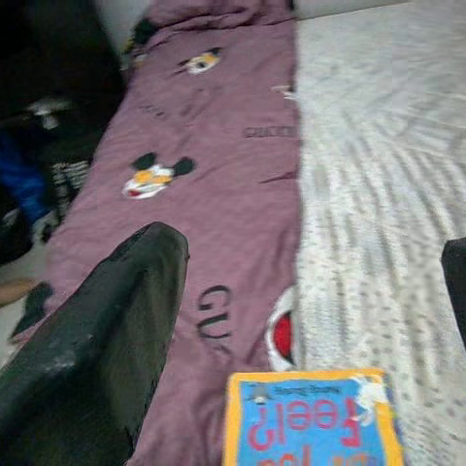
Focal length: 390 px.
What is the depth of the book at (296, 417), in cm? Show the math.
Physical size ≈ 16.5 cm
Edge pixels: (226, 417), (395, 417)
Apparent size = 395 − 226 = 169 px
Depth = focal length × physical size / apparent size = 390 × 16.5 / 169 = 38.1 cm
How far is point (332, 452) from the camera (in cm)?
36.2
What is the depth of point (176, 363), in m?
0.42
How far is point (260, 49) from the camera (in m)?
1.02
